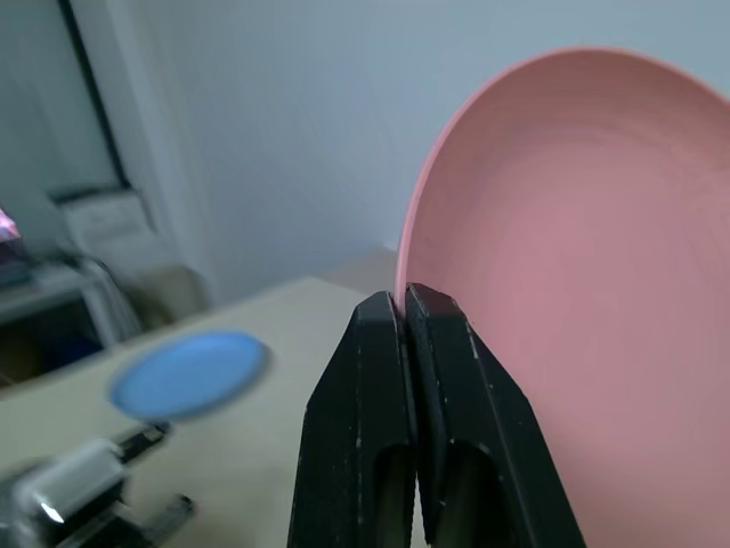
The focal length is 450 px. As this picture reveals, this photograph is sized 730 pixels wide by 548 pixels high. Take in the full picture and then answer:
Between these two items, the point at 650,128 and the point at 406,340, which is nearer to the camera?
the point at 406,340

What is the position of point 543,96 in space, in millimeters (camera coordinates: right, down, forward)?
(55, -52, 132)

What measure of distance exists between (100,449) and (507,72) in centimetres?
25.1

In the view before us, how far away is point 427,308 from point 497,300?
0.055 meters

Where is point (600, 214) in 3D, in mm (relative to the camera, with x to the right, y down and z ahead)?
(79, -19, 146)

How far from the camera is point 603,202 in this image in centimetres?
14.7

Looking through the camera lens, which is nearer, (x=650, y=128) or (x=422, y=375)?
(x=422, y=375)

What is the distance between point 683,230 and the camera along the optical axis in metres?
0.154

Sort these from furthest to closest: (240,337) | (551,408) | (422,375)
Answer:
(240,337) → (551,408) → (422,375)

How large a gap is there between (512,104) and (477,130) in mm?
17

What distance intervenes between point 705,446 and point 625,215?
0.241ft

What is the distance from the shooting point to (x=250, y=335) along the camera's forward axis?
729 mm

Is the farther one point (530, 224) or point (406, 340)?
point (530, 224)

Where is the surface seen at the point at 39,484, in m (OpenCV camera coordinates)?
(-0.158, 0.104, 0.220)

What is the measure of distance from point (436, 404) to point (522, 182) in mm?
95

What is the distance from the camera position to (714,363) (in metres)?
0.140

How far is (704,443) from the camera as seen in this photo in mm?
130

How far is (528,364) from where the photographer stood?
4.86 inches

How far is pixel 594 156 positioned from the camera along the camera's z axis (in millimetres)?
149

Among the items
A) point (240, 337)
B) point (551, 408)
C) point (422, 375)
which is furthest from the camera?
point (240, 337)

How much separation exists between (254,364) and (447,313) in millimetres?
572

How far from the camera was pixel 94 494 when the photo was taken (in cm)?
22.8

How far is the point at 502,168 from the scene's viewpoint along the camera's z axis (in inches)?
5.19
